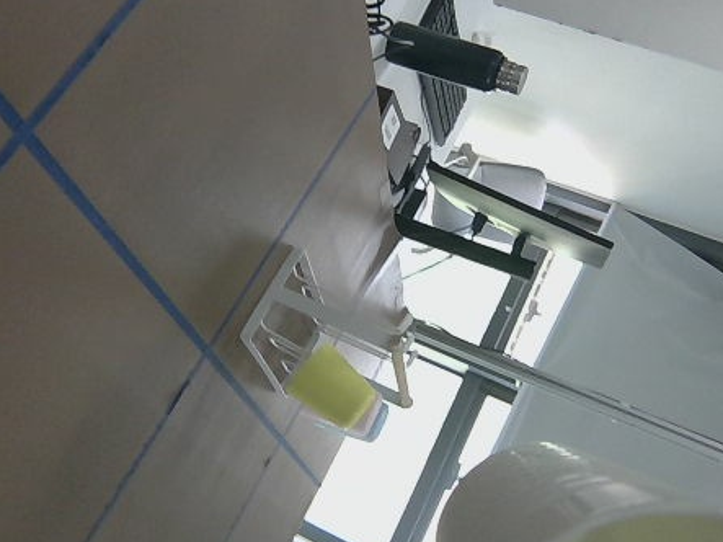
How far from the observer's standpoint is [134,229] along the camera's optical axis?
0.612 metres

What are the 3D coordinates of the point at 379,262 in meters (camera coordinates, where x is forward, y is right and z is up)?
(1.284, 0.031, 0.015)

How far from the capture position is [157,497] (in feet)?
2.776

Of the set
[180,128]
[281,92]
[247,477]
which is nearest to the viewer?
[180,128]

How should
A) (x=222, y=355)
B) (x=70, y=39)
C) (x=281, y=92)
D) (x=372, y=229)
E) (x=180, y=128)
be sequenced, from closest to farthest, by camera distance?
(x=70, y=39), (x=180, y=128), (x=281, y=92), (x=222, y=355), (x=372, y=229)

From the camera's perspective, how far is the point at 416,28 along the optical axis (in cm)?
121.4

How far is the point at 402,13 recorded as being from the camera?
1231mm

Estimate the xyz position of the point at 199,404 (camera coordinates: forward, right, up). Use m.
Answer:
(0.853, -0.178, -0.147)

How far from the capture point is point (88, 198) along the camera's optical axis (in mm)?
545

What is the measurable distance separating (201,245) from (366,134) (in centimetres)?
35.6

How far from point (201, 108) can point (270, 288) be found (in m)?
0.313

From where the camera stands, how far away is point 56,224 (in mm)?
526

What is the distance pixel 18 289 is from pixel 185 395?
0.319 meters

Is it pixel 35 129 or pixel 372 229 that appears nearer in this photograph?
pixel 35 129

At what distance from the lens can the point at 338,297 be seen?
116.6 centimetres

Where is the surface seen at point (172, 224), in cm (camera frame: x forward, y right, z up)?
(65.8, -16.2, 4.0)

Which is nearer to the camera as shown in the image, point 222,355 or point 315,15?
point 315,15

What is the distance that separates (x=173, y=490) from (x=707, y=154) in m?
2.376

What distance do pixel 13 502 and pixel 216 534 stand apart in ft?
1.632

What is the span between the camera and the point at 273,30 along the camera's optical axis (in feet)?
2.242

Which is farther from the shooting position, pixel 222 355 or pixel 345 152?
pixel 345 152

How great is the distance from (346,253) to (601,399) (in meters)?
0.714

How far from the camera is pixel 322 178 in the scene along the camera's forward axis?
3.023 feet
